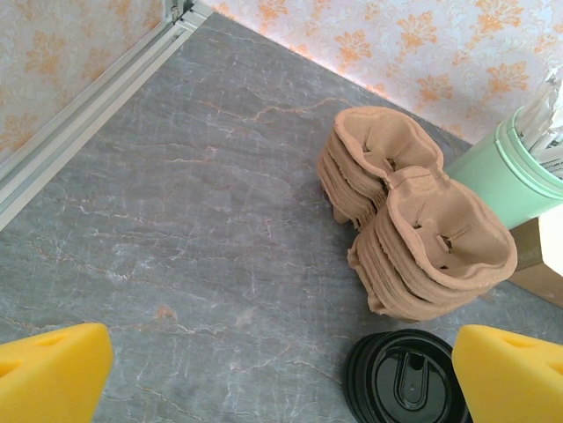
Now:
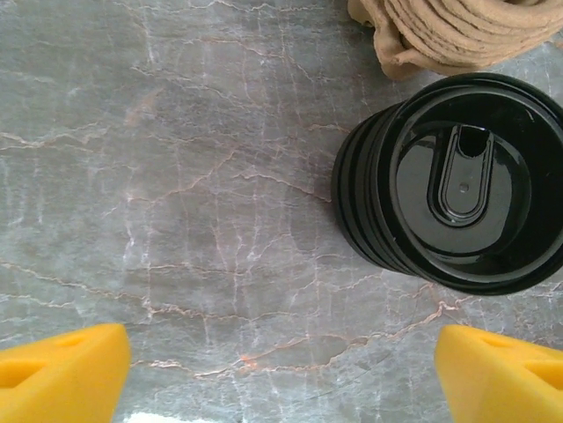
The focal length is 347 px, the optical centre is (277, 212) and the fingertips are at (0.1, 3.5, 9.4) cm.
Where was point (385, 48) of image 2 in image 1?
[373, 303]
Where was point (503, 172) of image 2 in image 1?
[437, 382]
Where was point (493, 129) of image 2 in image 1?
[428, 355]
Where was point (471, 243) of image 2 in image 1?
[418, 420]
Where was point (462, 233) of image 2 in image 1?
[413, 414]
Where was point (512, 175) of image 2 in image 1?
[443, 385]
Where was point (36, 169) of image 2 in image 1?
[189, 345]
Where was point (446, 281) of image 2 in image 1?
out of view
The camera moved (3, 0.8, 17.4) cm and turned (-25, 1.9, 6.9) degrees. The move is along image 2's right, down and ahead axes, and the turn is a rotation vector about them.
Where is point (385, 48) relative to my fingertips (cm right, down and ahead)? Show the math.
Same point in image 1: (373, 303)
Lens distortion: small
Without the rotation = (373, 303) rotated by (25, -1.9, -6.9) degrees = (361, 138)
Disparity in y = 138 - 48 = 90 px
Pixels from centre = 138 - 212 = -74 px
Depth = (focal length × move down - pixels from centre × move ahead) / disparity = (347 × 0.8 - (-74) × 17.4) / 90 = (277.6 - (-1287.6)) / 90 = 1565.2 / 90 = 17.4 cm
Right of the camera = (x - centre x) × depth / focal length = (385 - 277) × 17.4 / 347 = 5.4 cm
Down from the camera = (y - centre y) × depth / focal length = (48 - 212) × 17.4 / 347 = -8.2 cm
Offset = (right, down, depth) - fingertips = (5.4, -8.2, 17.4) - (0.1, 3.5, 9.4) = (5.3, -11.7, 8.0) cm
If I closed now, would that point be between the fingertips? no
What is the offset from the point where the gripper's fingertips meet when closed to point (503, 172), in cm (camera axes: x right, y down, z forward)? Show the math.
Same point in image 1: (437, 382)
Lens distortion: small
Without the rotation = (437, 382) rotated by (25, -1.9, -6.9) degrees = (418, 201)
Disparity in x = 418 - 503 = -85 px
Pixels from centre = 418 - 277 = 141 px
Depth = (focal length × move right - pixels from centre × move ahead) / disparity = (347 × 3 - 141 × 17.4) / (-85) = (1041 - 2453.4) / (-85) = -1412.4 / (-85) = 16.6 cm
Right of the camera ≈ 11.0 cm
Down from the camera ≈ -1.9 cm
Offset = (right, down, depth) - fingertips = (11.0, -1.9, 16.6) - (0.1, 3.5, 9.4) = (10.9, -5.4, 7.2) cm
If I closed now, would that point be between the fingertips? no
